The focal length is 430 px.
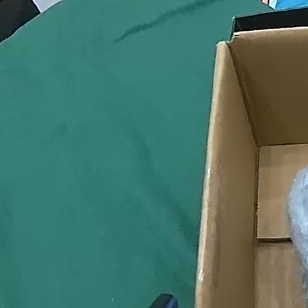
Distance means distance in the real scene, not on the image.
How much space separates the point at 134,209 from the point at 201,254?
16.8 cm

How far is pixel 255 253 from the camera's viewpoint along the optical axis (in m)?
0.238

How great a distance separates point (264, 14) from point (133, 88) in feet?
0.452

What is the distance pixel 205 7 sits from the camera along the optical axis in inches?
17.07

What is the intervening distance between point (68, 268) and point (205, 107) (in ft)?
0.554

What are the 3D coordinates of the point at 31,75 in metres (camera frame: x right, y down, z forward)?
(-0.144, -0.092, 0.486)

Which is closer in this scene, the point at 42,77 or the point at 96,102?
the point at 96,102

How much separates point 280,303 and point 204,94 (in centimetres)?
19.4

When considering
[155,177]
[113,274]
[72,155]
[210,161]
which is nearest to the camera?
[210,161]

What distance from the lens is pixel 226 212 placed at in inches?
7.36

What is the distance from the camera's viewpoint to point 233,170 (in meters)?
0.207

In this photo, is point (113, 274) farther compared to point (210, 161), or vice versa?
point (113, 274)

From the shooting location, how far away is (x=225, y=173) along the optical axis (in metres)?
0.192

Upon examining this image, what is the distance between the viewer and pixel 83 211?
1.129 ft

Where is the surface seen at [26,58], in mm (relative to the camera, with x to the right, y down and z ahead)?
(-161, -119, 513)

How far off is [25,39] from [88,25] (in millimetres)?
101

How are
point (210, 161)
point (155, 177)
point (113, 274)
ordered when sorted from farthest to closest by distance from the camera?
point (155, 177) > point (113, 274) > point (210, 161)

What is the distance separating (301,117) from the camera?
25.7cm

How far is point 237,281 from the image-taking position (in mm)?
193

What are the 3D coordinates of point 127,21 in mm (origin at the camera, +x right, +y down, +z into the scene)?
(-33, -148, 471)

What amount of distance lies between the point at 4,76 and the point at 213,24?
26.4 cm

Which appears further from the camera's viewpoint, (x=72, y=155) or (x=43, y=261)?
(x=72, y=155)

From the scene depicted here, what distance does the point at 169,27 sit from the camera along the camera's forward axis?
0.438 meters
